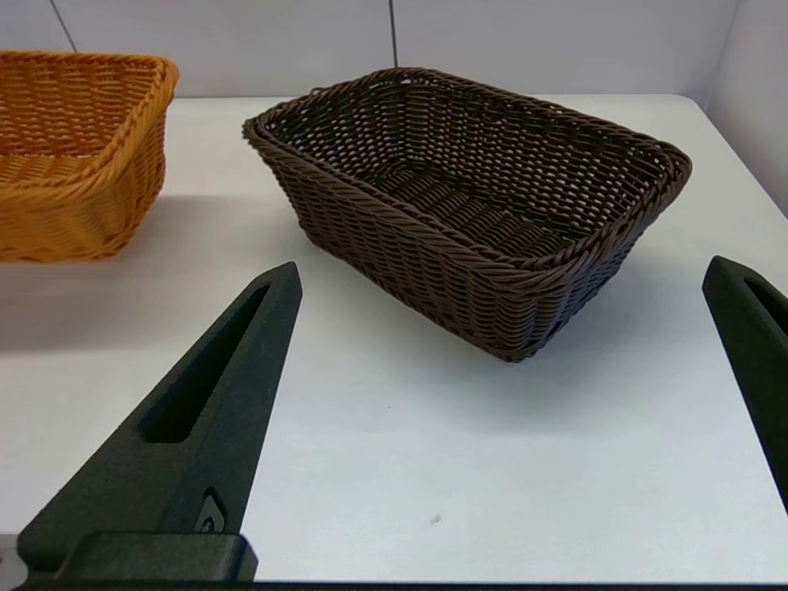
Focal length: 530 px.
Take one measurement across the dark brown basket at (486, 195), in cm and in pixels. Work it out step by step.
Actual span ≈ 21.1 cm
Edge pixels: (381, 287), (503, 91)
Apparent span = √((503 - 381)² + (287 - 91)²) = 231 px
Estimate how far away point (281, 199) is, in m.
0.580
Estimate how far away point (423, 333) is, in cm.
42.2
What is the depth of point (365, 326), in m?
0.430
